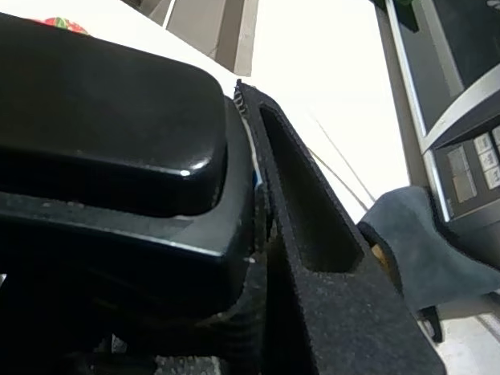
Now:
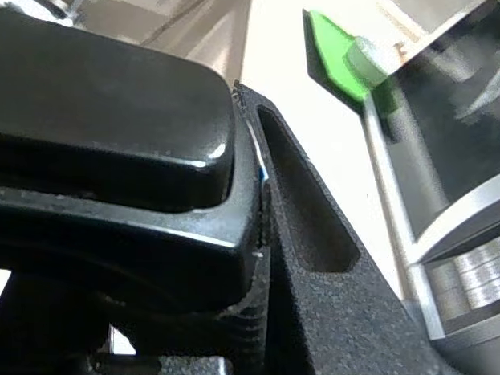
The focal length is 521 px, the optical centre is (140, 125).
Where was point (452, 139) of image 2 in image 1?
[472, 16]
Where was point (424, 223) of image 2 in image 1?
[439, 111]
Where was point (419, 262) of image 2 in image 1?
[432, 148]
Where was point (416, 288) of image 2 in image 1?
[429, 174]
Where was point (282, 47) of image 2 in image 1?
out of view
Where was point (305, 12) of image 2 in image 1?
out of view
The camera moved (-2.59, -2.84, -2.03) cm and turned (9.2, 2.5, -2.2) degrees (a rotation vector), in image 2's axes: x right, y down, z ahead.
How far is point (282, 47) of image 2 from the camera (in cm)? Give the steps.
Match in image 1: out of view, so can't triangulate
Depth by eye ≈ 91.7 cm
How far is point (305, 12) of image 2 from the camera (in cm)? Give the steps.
Match in image 1: out of view, so can't triangulate
Depth by eye ≈ 107.1 cm
